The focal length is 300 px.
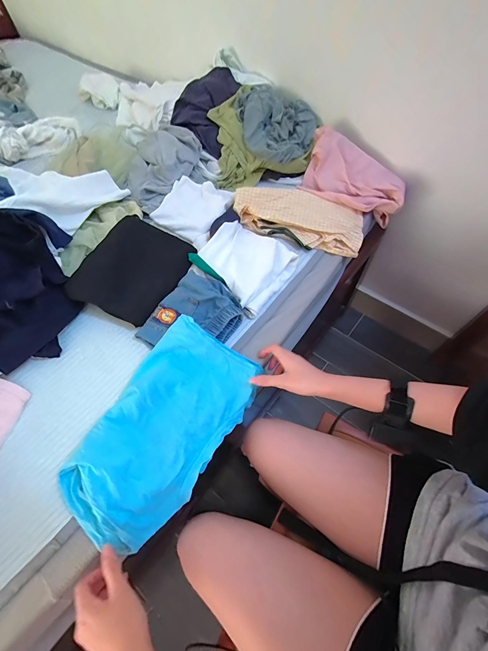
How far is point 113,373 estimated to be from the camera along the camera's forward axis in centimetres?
53.3

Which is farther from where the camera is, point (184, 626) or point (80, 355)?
point (184, 626)

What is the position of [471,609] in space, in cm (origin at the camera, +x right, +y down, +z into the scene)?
(24.3, 30.3, 31.9)

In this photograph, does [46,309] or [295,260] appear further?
[295,260]

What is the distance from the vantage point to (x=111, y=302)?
1.829 feet

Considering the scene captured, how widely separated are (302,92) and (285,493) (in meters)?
1.079

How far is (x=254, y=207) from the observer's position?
2.375 feet

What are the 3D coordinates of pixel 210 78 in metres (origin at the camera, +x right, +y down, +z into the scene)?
(-0.095, -0.692, 0.838)

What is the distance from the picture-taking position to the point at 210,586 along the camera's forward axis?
1.367 feet

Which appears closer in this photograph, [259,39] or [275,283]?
[275,283]

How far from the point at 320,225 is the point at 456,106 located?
0.295 meters

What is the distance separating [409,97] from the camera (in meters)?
0.564

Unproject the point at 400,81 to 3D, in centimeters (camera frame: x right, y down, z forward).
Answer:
(29.1, -45.3, 55.6)

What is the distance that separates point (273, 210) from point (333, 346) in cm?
61.8

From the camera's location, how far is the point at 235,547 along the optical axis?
0.443 m

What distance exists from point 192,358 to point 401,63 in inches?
24.68

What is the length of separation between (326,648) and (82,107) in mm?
1478

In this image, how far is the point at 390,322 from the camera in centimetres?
119.3

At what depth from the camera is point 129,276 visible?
1.884 ft

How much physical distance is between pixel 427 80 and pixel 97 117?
100.1 centimetres

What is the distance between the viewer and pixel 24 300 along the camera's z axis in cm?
53.6

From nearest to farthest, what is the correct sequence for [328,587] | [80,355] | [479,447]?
[479,447] < [328,587] < [80,355]

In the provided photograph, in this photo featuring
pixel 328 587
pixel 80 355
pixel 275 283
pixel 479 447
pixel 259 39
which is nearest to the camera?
pixel 479 447
